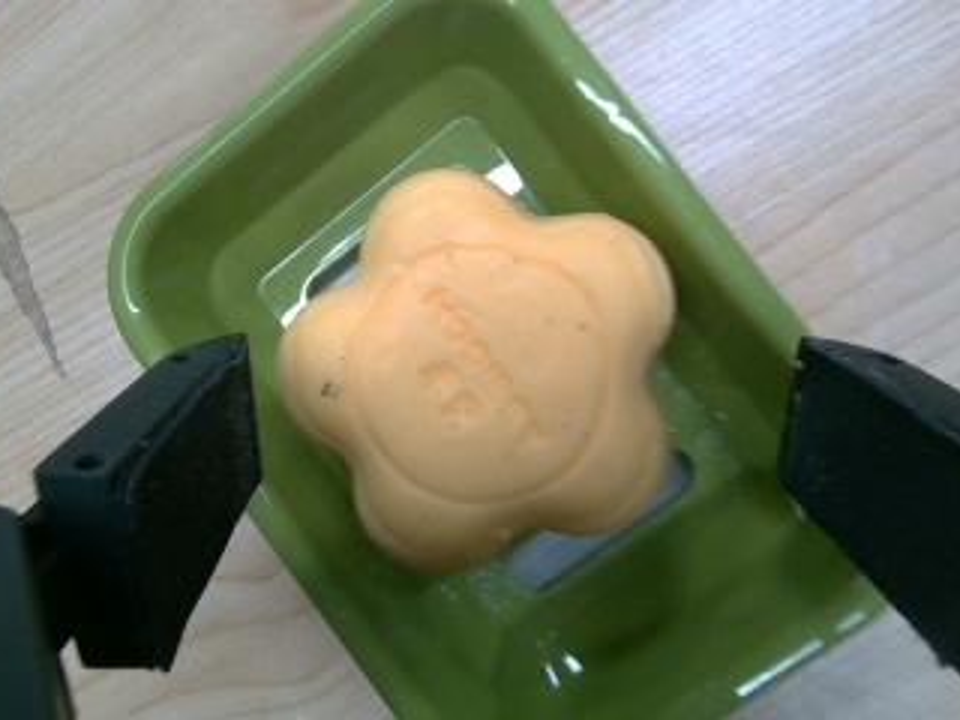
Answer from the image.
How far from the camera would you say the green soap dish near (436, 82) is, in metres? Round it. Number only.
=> 0.13
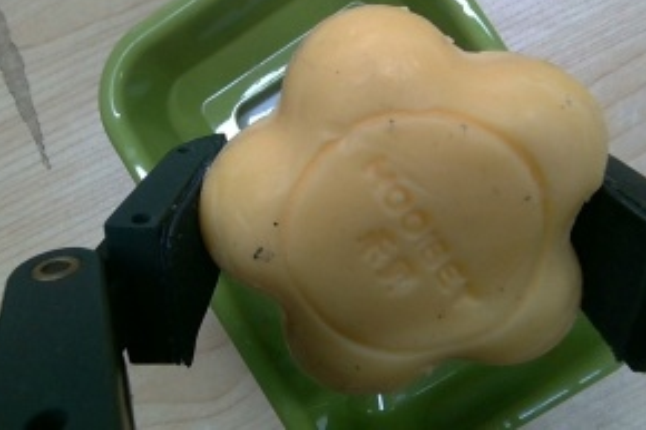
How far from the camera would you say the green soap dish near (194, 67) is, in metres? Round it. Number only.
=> 0.14
